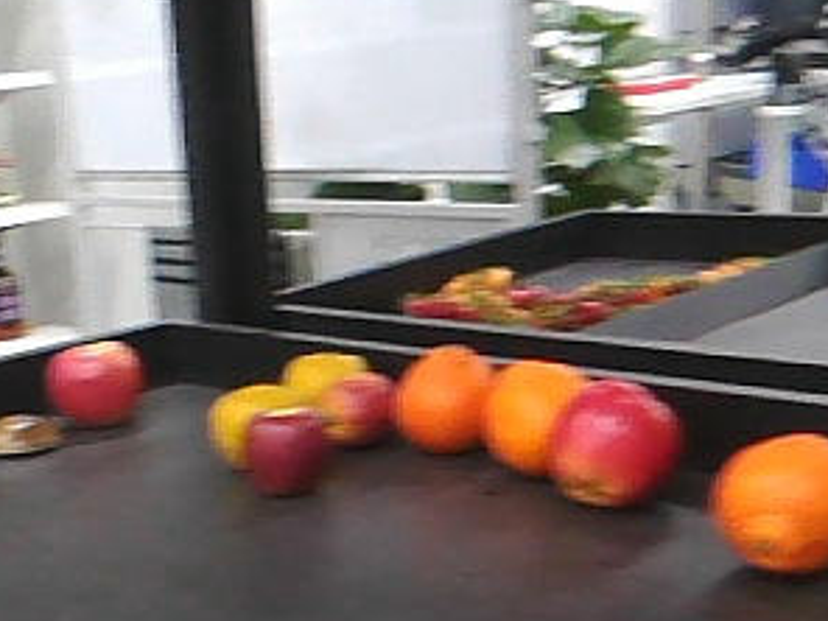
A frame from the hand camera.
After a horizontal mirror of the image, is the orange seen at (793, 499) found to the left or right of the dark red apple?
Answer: left
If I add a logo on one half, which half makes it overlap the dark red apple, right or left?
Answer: left
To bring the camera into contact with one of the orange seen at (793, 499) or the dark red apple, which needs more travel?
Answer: the dark red apple
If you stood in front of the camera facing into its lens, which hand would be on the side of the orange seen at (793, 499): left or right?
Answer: left
